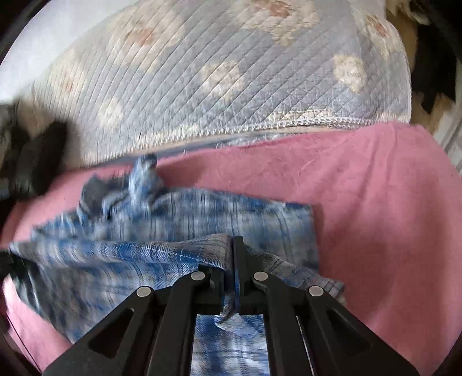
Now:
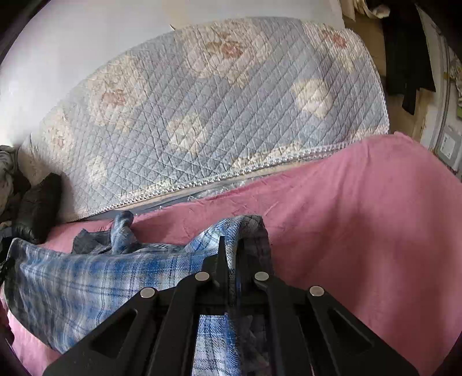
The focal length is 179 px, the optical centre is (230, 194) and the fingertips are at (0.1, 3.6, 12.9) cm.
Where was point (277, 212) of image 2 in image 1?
[314, 167]
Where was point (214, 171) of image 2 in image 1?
[247, 121]
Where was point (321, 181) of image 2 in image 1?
[353, 149]
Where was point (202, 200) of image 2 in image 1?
[233, 147]
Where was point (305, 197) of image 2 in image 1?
[339, 159]
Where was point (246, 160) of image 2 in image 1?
[281, 115]
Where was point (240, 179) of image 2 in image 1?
[273, 132]
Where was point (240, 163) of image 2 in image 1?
[275, 117]
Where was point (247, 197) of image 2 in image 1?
[280, 151]
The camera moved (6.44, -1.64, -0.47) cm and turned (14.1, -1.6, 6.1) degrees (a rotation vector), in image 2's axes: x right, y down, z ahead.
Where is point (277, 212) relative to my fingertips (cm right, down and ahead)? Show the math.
Same point in image 1: (314, 167)
Lens distortion: too large to triangulate
Depth ≈ 26.1 cm
Right of the camera = (x − centre x) × depth / focal length = (277 − 230) × 26.1 / 179 = 6.9 cm
Down from the camera = (y − centre y) × depth / focal length = (212 − 194) × 26.1 / 179 = 2.6 cm
From the fingertips = (right, down, depth) − fingertips = (6.9, 2.6, 26.1) − (0.1, 3.6, 12.9) = (6.8, -1.0, 13.2) cm
Would closing now pinch that exact spot? no
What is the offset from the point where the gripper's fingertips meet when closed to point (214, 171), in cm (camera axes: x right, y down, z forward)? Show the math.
Same point in image 1: (247, 121)
Lens distortion: small
Without the rotation = (247, 121) rotated by (-14.1, 1.6, -6.1) degrees = (246, 167)
Parallax in x = 246 − 214 = 32 px
Pixels from centre = 246 − 230 = 16 px
Depth = (focal length × move right − pixels from centre × move ahead) / parallax = (179 × 6.44 − 16 × (-0.47)) / 32 = (1152.76 − (-7.52)) / 32 = 1160.28 / 32 = 36.3 cm
Right of the camera ≈ -3.4 cm
Down from the camera ≈ -4.7 cm
From the fingertips = (right, down, depth) − fingertips = (-3.4, -4.7, 36.3) − (0.1, 3.6, 12.9) = (-3.5, -8.3, 23.4) cm
Would closing now pinch that exact spot? no
